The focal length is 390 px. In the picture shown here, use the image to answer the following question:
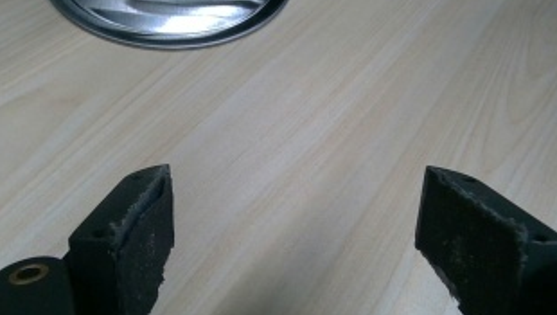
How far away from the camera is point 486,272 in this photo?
0.076 meters

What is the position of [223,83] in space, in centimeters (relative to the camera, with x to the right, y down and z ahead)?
(-2.8, -3.7, 19.5)

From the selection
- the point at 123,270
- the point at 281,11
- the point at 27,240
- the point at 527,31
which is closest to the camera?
the point at 123,270

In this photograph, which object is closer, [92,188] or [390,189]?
[92,188]

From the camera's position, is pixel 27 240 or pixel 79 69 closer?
pixel 27 240

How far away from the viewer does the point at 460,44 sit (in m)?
0.238

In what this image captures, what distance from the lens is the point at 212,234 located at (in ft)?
0.504

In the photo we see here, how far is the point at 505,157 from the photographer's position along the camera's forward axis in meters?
0.197

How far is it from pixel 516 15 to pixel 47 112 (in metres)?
0.285

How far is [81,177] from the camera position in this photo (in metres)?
0.158

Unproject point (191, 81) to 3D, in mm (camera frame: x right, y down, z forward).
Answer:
(-43, -37, 193)

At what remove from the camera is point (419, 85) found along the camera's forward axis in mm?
215

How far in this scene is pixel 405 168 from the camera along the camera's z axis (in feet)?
0.605

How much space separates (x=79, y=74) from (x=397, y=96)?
16.0 centimetres

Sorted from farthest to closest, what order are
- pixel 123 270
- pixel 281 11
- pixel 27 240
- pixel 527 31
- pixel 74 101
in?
pixel 527 31, pixel 281 11, pixel 74 101, pixel 27 240, pixel 123 270

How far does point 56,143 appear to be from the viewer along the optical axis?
16.4cm

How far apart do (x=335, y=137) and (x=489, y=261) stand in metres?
0.117

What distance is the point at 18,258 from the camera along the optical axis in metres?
0.137

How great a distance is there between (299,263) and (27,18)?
0.609 feet

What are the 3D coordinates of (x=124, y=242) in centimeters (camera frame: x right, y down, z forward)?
(-2.8, 1.5, 6.8)

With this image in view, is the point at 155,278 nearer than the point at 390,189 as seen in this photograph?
Yes

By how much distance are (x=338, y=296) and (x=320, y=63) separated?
12.1 centimetres
